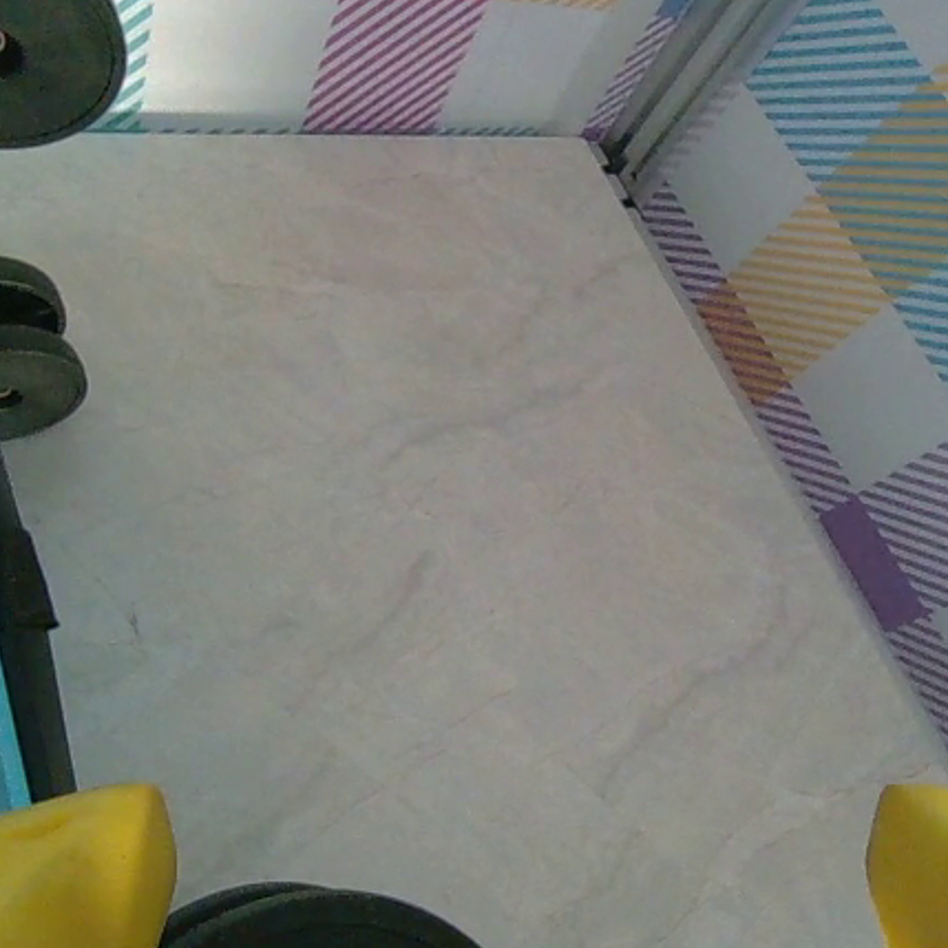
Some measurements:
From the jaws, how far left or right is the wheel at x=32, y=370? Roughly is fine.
I'd say 6 inches to the left.
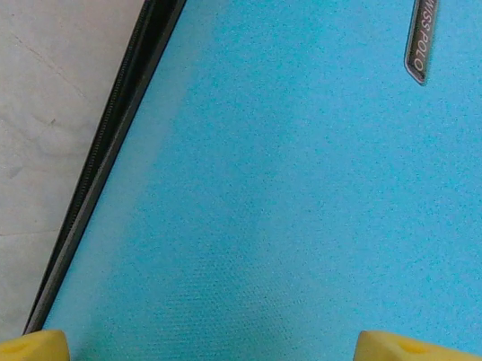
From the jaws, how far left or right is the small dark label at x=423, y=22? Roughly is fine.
I'd say 4 inches to the right.
